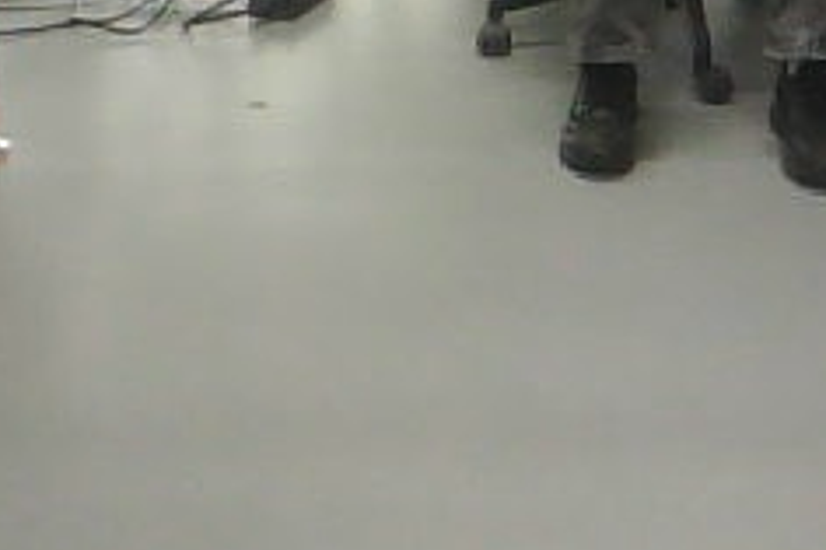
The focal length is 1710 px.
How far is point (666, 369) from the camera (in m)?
1.86
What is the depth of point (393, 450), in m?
1.75
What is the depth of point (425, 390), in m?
1.87
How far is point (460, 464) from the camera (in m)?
1.73
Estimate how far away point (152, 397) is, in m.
1.85
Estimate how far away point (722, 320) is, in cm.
192.7
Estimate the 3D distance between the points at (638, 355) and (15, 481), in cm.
69.9
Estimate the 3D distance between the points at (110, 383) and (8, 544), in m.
0.31
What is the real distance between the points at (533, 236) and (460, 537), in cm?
65.9
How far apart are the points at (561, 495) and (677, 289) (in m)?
0.43
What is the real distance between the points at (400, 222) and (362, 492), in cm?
56.8
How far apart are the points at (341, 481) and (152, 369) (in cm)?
31.8
